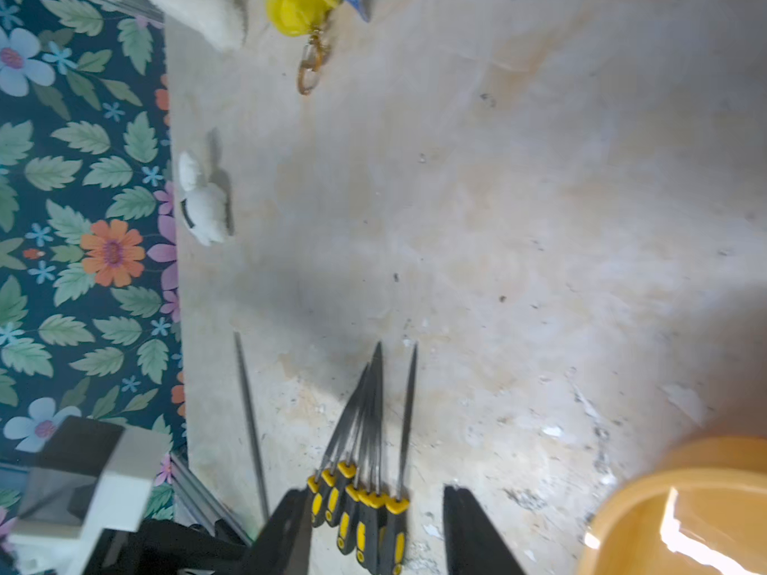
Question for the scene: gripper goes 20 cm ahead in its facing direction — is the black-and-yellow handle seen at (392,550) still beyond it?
No
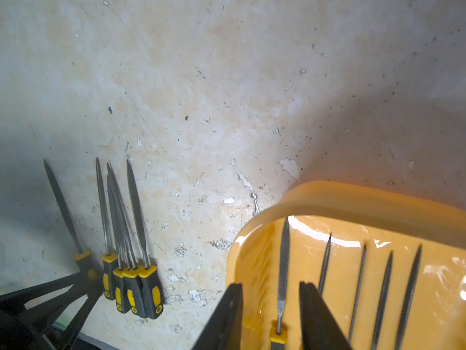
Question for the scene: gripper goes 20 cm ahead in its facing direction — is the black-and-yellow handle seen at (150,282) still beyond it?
No
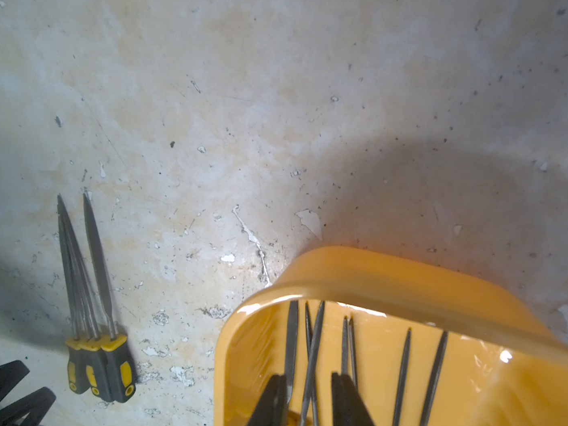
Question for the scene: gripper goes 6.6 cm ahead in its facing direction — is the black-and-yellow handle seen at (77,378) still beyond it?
Yes
